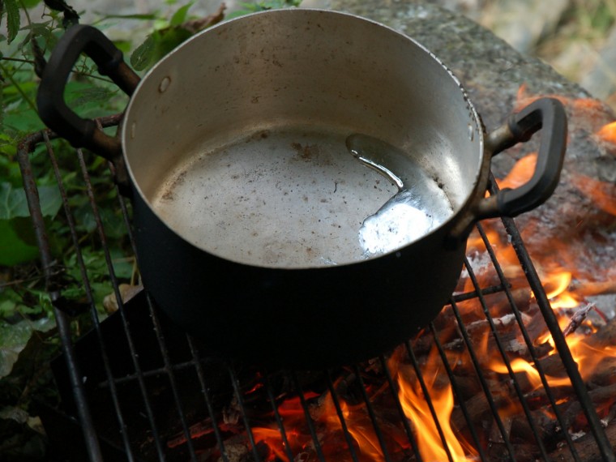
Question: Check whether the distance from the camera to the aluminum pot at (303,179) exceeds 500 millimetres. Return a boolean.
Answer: true

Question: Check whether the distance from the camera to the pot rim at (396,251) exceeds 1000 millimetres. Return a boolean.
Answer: false

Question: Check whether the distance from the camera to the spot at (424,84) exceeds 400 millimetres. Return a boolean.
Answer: true

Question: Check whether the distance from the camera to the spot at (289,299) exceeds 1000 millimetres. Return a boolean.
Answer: false

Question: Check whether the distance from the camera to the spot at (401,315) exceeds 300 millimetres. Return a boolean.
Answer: true

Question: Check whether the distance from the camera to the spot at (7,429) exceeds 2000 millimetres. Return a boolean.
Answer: false

